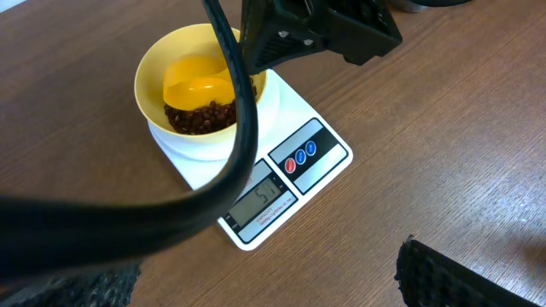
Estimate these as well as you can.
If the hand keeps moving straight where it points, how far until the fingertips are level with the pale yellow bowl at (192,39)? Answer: 0.224 m
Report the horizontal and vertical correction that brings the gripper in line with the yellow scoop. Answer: 0.062 m left, then 0.023 m up
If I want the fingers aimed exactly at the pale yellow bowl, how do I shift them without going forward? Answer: 0.080 m left, then 0.054 m up
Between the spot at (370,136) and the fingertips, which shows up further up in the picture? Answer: the spot at (370,136)
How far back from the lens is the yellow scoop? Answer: 0.229 m
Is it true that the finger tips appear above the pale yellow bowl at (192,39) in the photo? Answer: no
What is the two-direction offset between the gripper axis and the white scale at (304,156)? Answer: 0.032 m right, then 0.057 m down
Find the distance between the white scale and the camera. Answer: 0.288 m
